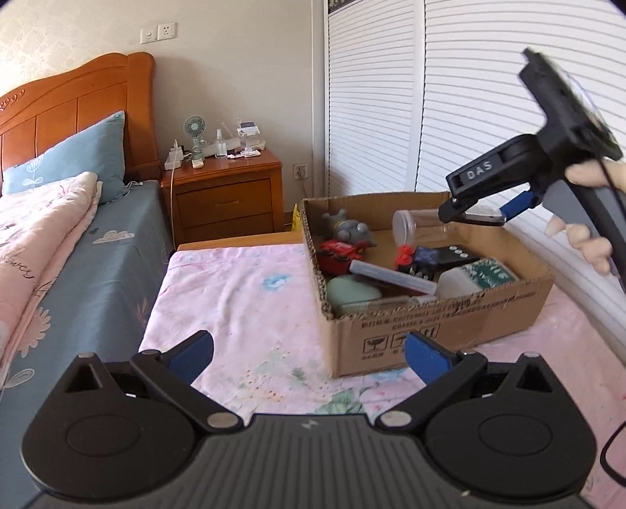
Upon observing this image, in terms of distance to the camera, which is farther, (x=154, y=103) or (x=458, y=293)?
(x=154, y=103)

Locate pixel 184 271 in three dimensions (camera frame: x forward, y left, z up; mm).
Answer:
(389, 181, -23)

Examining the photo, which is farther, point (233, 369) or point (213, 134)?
point (213, 134)

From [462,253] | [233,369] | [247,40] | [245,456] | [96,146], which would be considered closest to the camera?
[245,456]

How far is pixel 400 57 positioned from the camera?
741mm

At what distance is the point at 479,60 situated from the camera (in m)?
0.47

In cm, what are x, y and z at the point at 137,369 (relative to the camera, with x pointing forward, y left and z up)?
(7.7, 5.6, -3.6)

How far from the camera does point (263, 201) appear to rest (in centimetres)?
116.9

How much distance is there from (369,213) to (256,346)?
10.27 inches

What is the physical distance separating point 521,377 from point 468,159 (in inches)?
26.67

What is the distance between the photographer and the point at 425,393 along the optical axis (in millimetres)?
69

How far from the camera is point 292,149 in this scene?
4.910 ft

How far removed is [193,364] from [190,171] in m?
1.09

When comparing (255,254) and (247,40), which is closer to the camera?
(255,254)

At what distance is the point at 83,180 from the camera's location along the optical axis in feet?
2.49

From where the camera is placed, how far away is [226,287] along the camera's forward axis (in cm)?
36.1

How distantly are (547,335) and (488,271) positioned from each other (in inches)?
4.72

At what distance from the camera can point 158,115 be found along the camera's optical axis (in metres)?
1.13

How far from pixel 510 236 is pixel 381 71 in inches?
32.70

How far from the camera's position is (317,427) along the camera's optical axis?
0.06m

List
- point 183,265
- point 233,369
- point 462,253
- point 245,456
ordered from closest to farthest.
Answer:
point 245,456, point 233,369, point 462,253, point 183,265

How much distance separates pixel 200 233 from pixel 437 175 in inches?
35.67

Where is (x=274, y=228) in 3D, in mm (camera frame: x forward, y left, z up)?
(1250, 164, 113)
